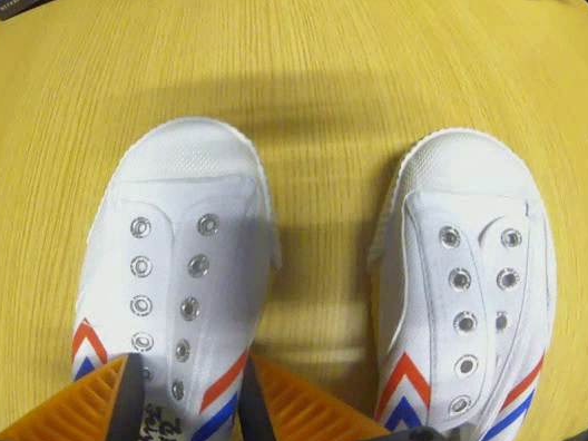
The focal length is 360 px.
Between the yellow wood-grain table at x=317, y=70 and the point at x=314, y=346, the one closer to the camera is the point at x=314, y=346.
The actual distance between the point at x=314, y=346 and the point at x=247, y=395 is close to 2.2 inches.
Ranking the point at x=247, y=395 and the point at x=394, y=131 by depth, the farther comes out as the point at x=394, y=131.
